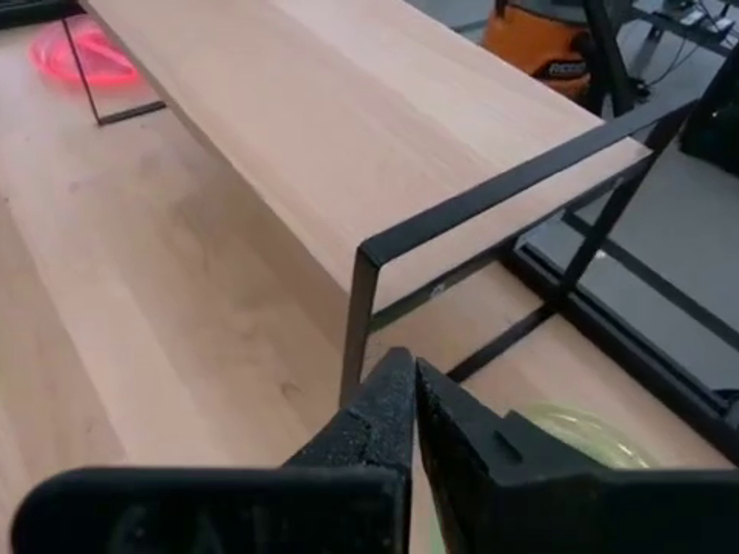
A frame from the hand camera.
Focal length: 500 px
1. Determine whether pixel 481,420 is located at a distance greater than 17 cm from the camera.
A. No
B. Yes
A
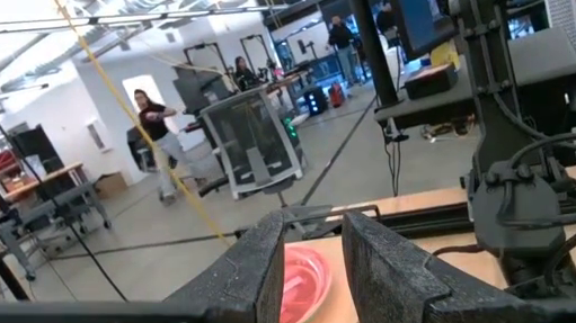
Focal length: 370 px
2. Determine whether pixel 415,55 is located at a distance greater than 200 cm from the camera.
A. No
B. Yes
A
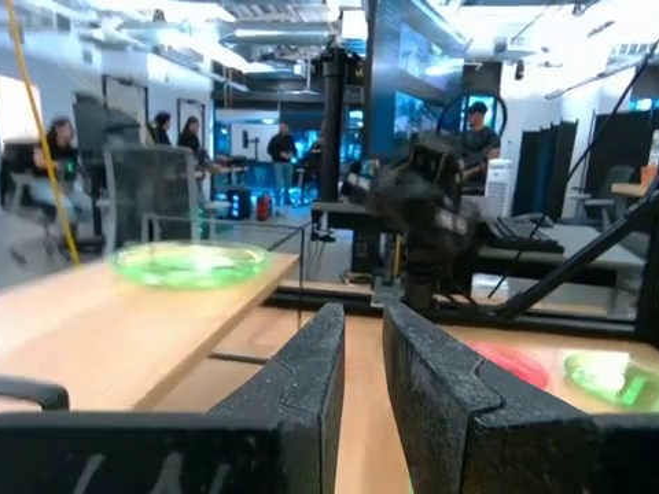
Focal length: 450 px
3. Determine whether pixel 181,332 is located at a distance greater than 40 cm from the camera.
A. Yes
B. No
B
